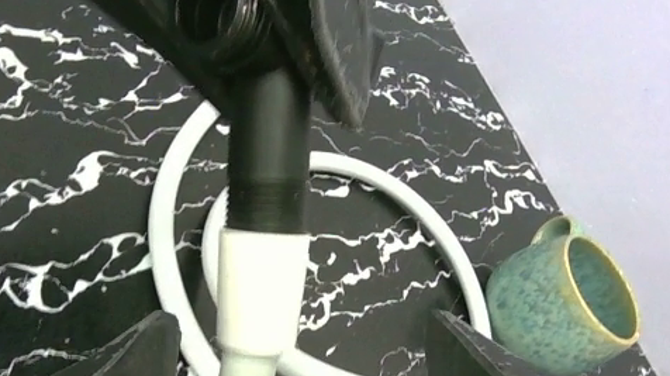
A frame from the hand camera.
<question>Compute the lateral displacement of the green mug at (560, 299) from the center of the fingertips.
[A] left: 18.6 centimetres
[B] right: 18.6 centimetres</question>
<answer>[B] right: 18.6 centimetres</answer>
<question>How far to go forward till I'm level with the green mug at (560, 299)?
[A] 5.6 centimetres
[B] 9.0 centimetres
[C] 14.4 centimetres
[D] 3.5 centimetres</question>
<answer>[C] 14.4 centimetres</answer>
